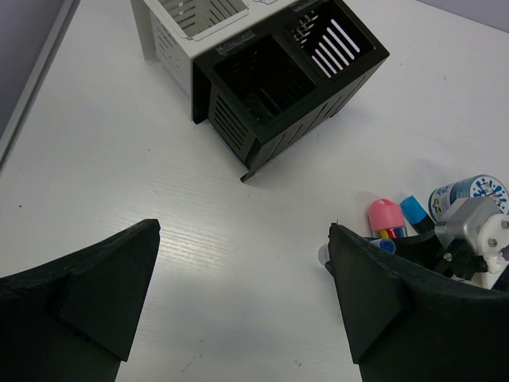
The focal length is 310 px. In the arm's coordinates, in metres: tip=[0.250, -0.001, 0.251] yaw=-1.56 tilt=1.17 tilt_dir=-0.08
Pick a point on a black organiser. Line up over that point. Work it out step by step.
Black organiser: pixel (266, 87)
Where the gripper would land: (210, 261)
Gap right in the image ≈ 0.056 m
Gap up in the image ≈ 0.212 m
Image right, in the arm's axes = (cos(yaw), sin(yaw)) = (cos(-1.56), sin(-1.56)) = (0.011, -1.000)
Image up, in the arm's axes = (-sin(yaw), cos(yaw)) = (1.000, 0.011)
Move = gap right × image right + gap up × image up = 0.056 × (0.011, -1.000) + 0.212 × (1.000, 0.011) = (0.213, -0.054) m
Target = tip + move = (0.250, -0.001) + (0.213, -0.054) = (0.463, -0.055) m
Distance to move = √(0.213² + (-0.054)²) = 0.220 m
Lined up before moving (within 0.02 m)? 0.220 ≥ 0.02, so no
